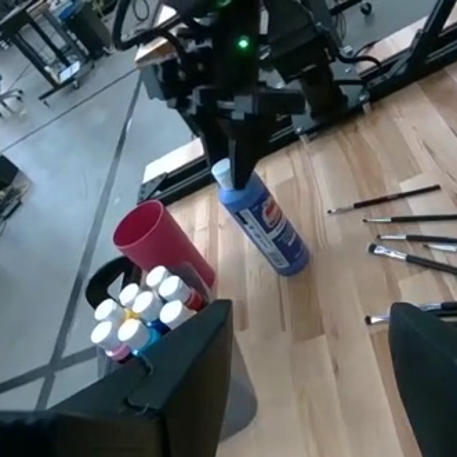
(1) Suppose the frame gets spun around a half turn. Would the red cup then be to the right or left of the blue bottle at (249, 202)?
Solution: right
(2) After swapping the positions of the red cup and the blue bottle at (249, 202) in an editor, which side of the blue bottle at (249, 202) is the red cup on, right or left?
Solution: right
